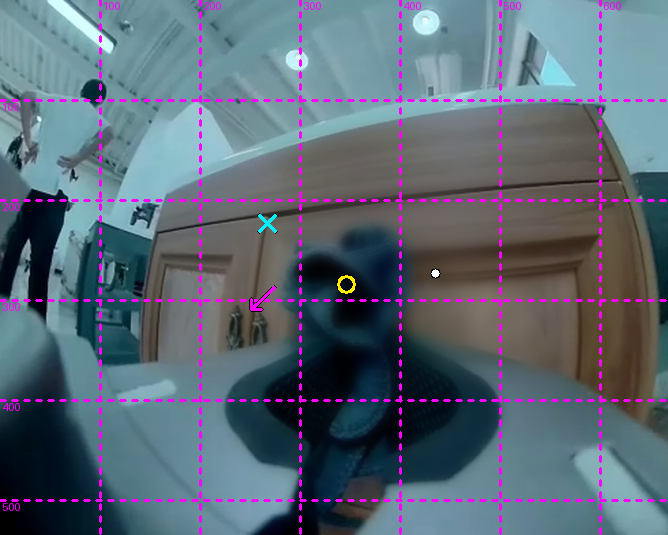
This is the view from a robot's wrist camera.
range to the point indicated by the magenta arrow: 0.17 meters
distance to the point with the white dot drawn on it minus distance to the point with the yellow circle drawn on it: 0.02 meters
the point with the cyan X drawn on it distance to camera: 0.18 meters
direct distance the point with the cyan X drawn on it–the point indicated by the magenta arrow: 0.07 meters
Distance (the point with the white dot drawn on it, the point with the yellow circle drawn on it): 0.06 meters
